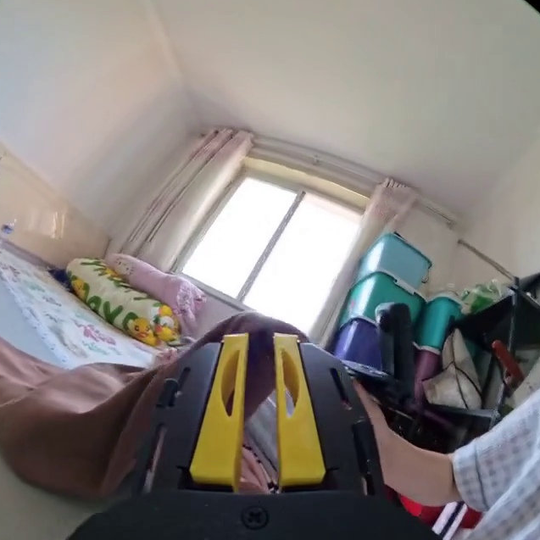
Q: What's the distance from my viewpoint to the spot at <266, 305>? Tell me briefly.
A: The camera is 1.93 meters from the spot at <266, 305>.
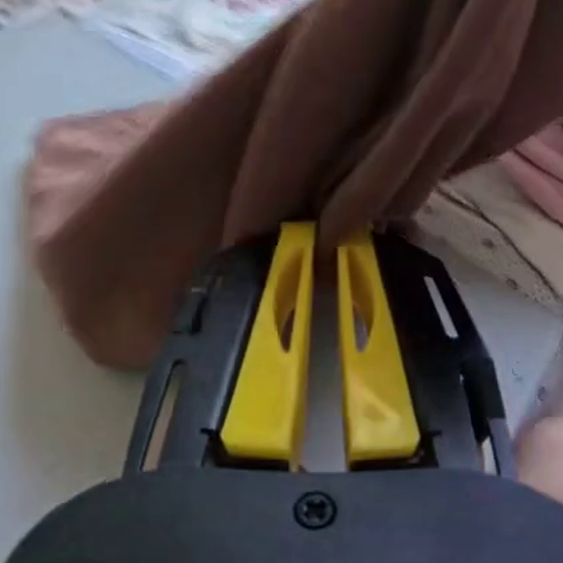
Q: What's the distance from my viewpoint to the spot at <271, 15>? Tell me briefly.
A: The camera is 0.55 meters from the spot at <271, 15>.
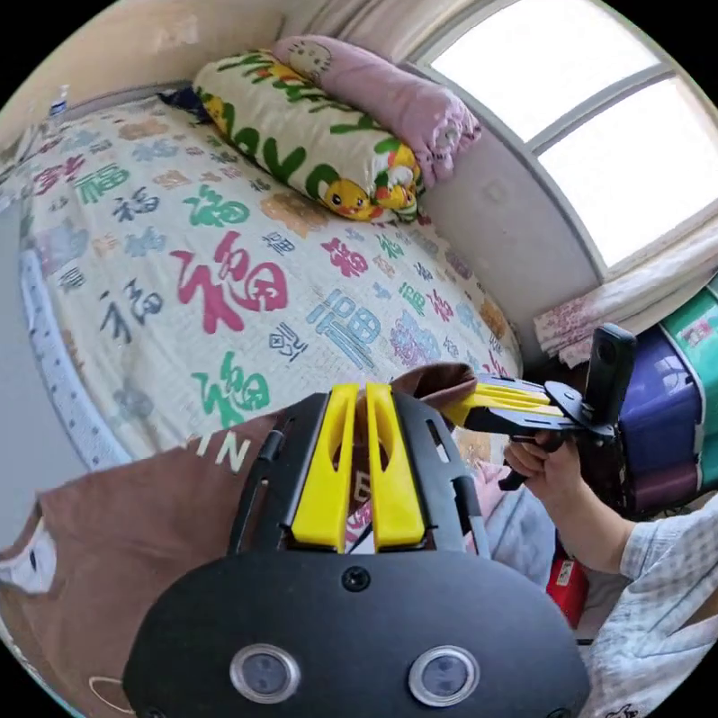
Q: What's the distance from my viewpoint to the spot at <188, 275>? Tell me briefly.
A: The camera is 0.32 meters from the spot at <188, 275>.
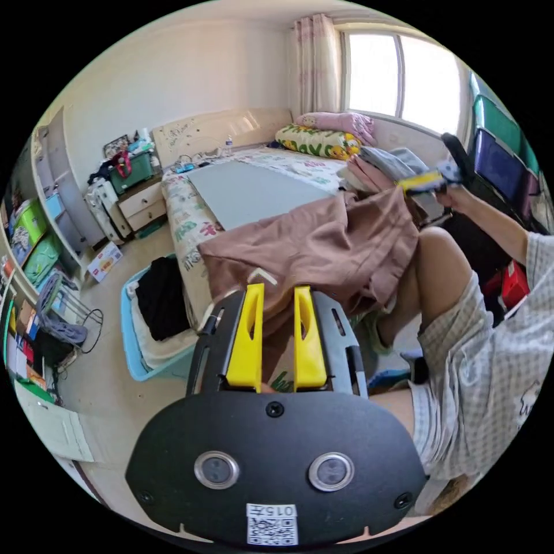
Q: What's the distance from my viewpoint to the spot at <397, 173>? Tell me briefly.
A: The camera is 0.37 meters from the spot at <397, 173>.
